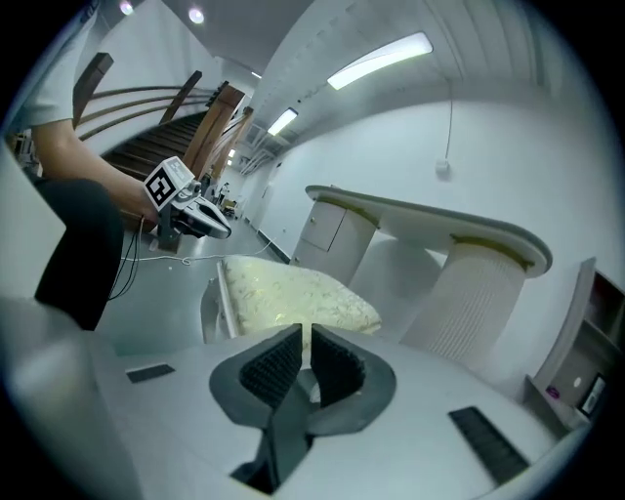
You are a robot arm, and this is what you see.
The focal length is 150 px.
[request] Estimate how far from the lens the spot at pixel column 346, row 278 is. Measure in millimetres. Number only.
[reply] 773
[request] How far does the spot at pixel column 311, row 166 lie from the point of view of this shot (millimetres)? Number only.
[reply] 2094
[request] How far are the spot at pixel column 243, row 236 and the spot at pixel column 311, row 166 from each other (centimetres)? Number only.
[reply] 156.8
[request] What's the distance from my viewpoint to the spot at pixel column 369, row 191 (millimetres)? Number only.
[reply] 1176
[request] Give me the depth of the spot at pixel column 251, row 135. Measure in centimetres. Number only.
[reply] 334.0
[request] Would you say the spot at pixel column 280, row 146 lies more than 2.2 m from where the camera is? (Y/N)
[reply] Y
